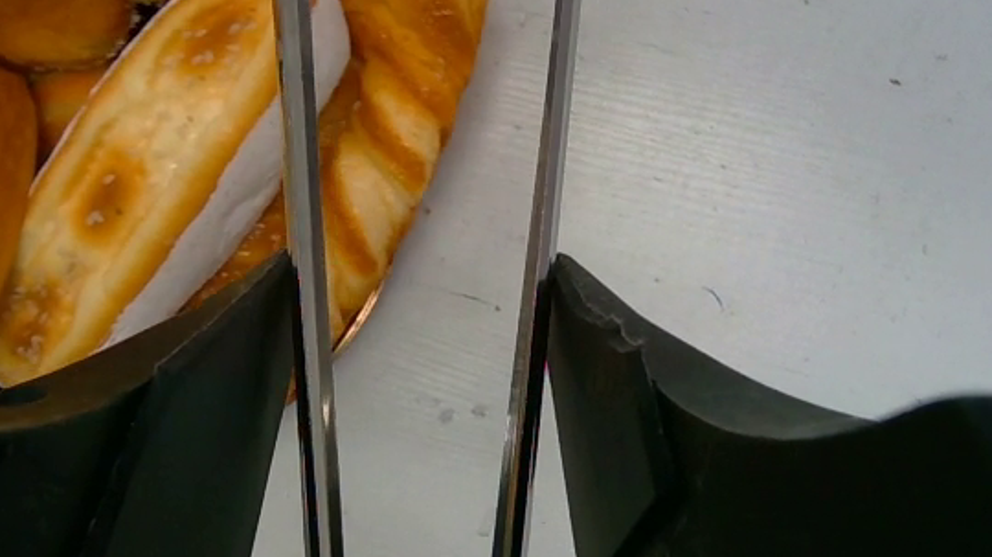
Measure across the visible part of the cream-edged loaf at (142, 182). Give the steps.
Actual size ≈ 7.3 cm
Edge pixels: (68, 127), (233, 249)
Size in pixels = √((233 − 68)² + (249 − 127)²) = 205 px
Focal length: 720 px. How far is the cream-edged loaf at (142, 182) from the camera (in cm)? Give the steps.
Depth = focal length × actual size / size in pixels = 720 × 7.3 / 205 = 25.6 cm
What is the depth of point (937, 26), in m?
0.309
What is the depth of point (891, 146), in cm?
31.1
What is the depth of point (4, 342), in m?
0.270
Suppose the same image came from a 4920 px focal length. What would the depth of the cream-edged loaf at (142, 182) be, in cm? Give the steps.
Depth = focal length × actual size / size in pixels = 4920 × 7.3 / 205 = 175.2 cm
